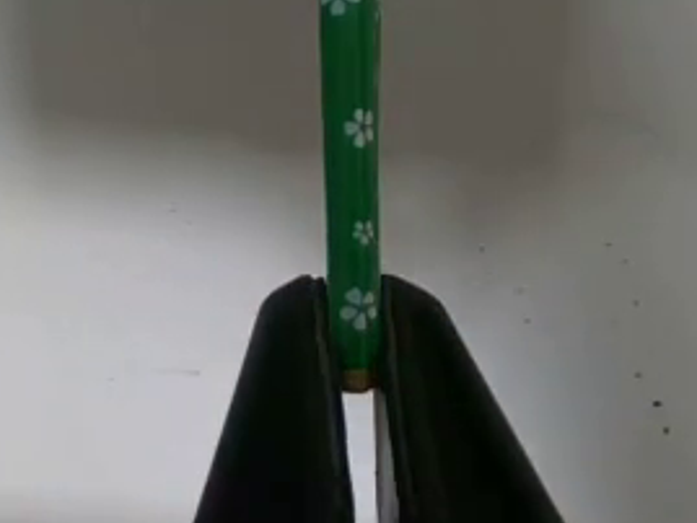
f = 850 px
From the camera, how far is point column 66, row 267 in metres? -> Its depth is about 0.17 meters.
What distance is point column 542, row 433 from the camera at in metres? -> About 0.18 meters from the camera.
Using depth, how far is point column 462, row 195 from point column 55, row 273 in metres? -> 0.09 meters or so.
Between point column 66, row 267 and point column 674, row 138, what's the distance in metres? -> That's roughly 0.12 meters.
how far away is point column 452, row 177 from the camera in this shot
I need it in metres. -> Approximately 0.16 meters.
Tell me the distance from the viewpoint to point column 462, row 195. I need it in metres. -> Depth: 0.16 meters.
